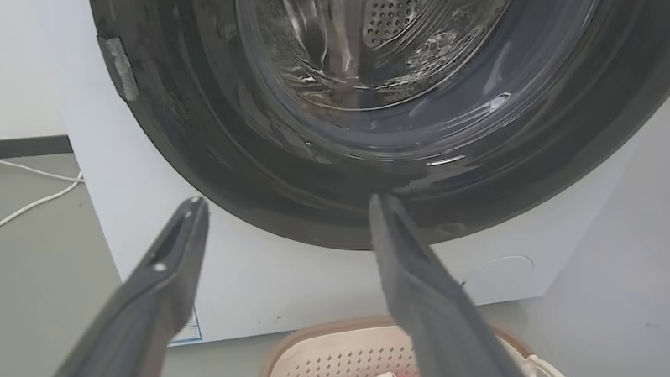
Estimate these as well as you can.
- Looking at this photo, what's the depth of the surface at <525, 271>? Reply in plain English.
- Approximately 63.0 cm.
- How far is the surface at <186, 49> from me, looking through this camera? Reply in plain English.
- Somewhere near 30.7 cm.
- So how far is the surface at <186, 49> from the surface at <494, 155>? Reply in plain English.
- Roughly 31.3 cm.
